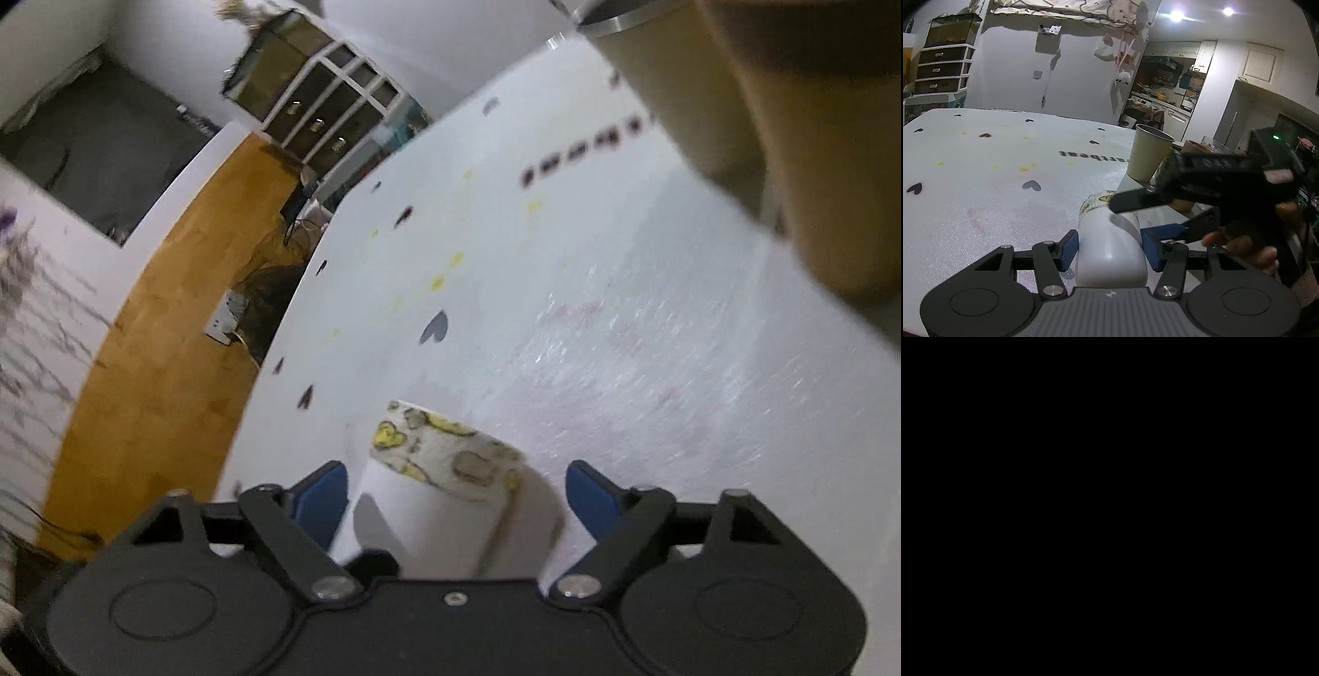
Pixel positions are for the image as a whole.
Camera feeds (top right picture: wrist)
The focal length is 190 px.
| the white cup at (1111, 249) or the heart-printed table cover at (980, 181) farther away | the heart-printed table cover |
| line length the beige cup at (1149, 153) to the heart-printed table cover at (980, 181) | 29.1 cm |
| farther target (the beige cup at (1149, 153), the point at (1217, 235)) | the beige cup at (1149, 153) |
